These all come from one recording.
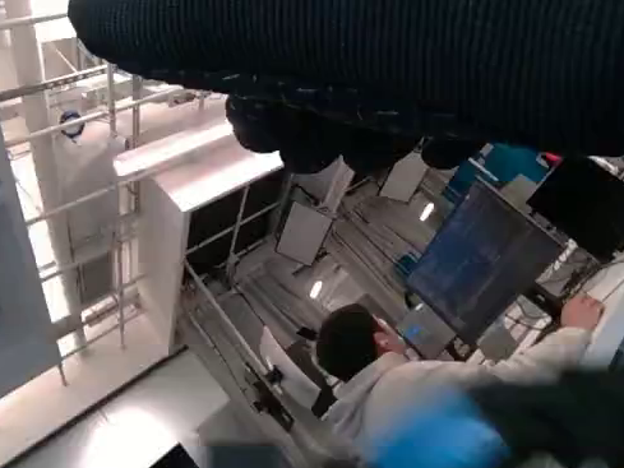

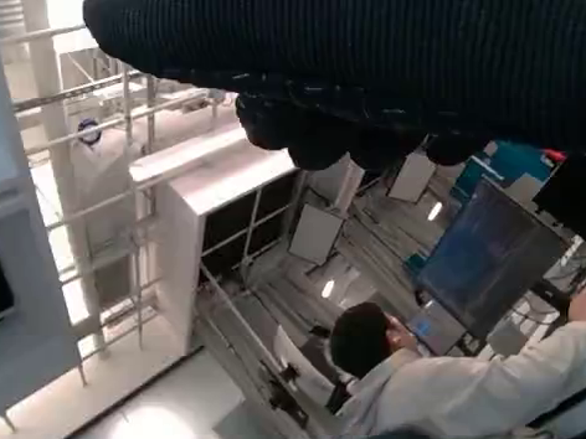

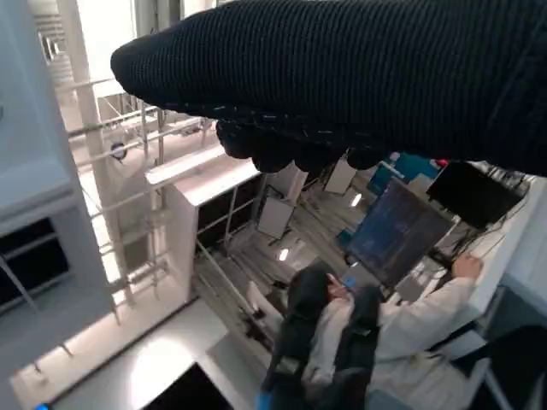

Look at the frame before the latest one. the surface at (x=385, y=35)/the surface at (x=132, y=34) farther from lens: The surface at (x=132, y=34).
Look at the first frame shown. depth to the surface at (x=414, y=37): 2.4 in.
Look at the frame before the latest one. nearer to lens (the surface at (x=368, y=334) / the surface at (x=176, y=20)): The surface at (x=176, y=20).
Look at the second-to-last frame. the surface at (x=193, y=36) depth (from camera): 3.1 in.
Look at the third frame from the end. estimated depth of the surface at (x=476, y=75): 2.4 in.
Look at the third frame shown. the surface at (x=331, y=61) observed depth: 2.3 in.
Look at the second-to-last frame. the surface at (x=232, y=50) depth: 3.0 in.
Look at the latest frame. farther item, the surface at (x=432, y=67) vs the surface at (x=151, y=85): The surface at (x=151, y=85).
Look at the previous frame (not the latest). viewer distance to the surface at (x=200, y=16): 3.0 in.
